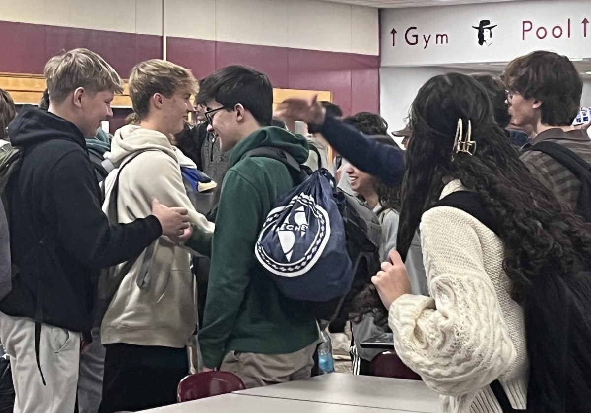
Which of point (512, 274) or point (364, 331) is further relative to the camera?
point (364, 331)

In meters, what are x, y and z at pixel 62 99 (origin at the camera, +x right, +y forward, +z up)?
(-0.87, 3.55, 0.40)

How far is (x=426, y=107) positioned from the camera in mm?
2299

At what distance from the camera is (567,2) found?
1247 cm

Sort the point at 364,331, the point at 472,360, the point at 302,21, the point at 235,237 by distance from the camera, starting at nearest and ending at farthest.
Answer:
the point at 472,360 → the point at 235,237 → the point at 364,331 → the point at 302,21

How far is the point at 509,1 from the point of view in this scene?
12812 millimetres

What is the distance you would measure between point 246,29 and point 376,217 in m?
8.01

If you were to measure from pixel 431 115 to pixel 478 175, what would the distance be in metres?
0.20

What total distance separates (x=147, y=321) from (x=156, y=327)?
47 mm

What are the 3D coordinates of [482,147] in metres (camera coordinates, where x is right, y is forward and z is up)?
(0.45, 2.29, 0.14)

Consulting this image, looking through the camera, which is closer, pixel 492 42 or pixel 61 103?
pixel 61 103

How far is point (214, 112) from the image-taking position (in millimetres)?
3547

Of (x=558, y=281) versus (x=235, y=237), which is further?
(x=235, y=237)

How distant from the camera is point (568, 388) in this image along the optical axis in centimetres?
212

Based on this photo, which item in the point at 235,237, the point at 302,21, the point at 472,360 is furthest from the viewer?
the point at 302,21

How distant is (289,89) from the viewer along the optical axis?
12.5 meters

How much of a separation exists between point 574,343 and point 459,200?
16.1 inches

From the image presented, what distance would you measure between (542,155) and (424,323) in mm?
1464

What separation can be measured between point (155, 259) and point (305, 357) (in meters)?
0.68

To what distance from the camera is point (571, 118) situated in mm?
3607

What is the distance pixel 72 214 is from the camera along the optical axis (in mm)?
3277

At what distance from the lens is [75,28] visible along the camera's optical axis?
389 inches

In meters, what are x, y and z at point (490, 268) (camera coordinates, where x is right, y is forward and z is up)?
(0.44, 2.15, -0.14)
